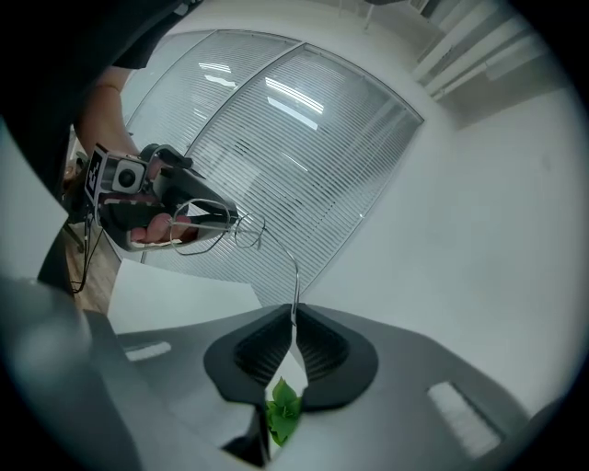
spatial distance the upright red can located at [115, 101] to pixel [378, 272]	No upright red can in view
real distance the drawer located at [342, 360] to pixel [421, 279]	Not visible
can see the lenses	1
